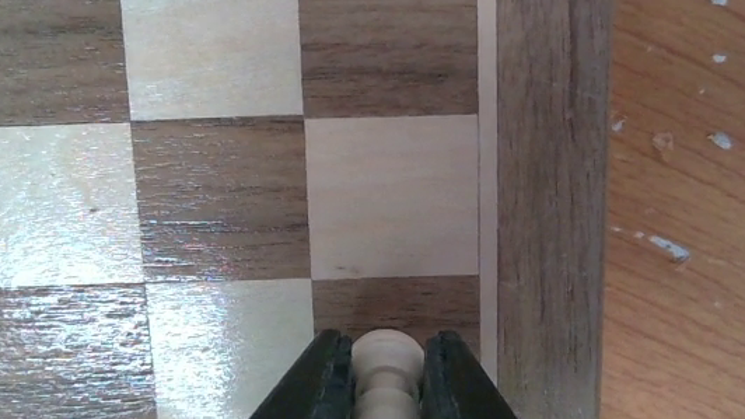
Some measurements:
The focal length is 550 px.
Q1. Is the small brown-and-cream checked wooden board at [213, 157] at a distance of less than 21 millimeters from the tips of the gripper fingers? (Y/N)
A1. N.

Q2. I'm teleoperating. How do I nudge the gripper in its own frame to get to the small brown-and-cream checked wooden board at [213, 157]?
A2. Left 32 millimeters / up 29 millimeters / forward 17 millimeters.

